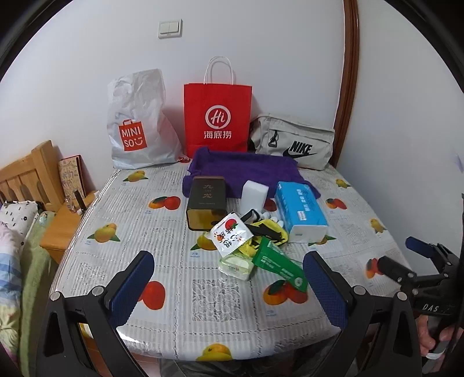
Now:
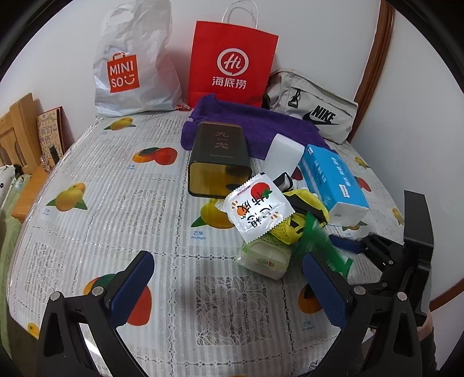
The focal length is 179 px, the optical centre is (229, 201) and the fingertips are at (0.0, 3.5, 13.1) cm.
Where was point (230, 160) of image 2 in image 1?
[213, 205]
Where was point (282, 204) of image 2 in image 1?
[244, 231]
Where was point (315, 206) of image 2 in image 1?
[276, 230]
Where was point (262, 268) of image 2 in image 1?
[232, 272]
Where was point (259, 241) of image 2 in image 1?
[231, 255]
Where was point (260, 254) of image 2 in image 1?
[232, 264]
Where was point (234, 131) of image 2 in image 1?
[217, 182]
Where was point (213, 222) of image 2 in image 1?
[205, 246]
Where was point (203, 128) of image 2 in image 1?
[195, 182]
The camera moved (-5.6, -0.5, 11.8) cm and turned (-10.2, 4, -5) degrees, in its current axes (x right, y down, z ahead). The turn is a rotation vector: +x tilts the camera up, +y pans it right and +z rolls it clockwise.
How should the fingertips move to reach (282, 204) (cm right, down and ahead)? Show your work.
Match in image 1: (244, 231)
Lens distortion: small
With the camera's turn undone = (244, 231) rotated by (10.2, -4, 5) degrees = (230, 199)
Parallax in x = 230 - 282 = -52 px
Pixels from centre = 230 - 229 = 1 px
Depth = (focal length * move right - pixels from centre * move ahead) / parallax = (179 * (-5.6) - 1 * 11.8) / (-52) = (-1002.4 - 11.8) / (-52) = -1014.2 / (-52) = 19.5 cm
Right of the camera ≈ 6.0 cm
Down from the camera ≈ 0.3 cm
From the fingertips = (right, down, depth) - fingertips = (6.0, 0.3, 19.5) - (0.0, 3.5, 13.1) = (6.0, -3.2, 6.4) cm
Between the fingers? no
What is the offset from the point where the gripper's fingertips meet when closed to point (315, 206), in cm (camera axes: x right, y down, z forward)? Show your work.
Match in image 1: (276, 230)
Lens distortion: too large to triangulate
Estimated depth ≈ 22.9 cm
Right of the camera ≈ 12.0 cm
Down from the camera ≈ 0.7 cm
From the fingertips = (right, down, depth) - fingertips = (12.0, 0.7, 22.9) - (0.0, 3.5, 13.1) = (12.0, -2.8, 9.8) cm
Between the fingers? no
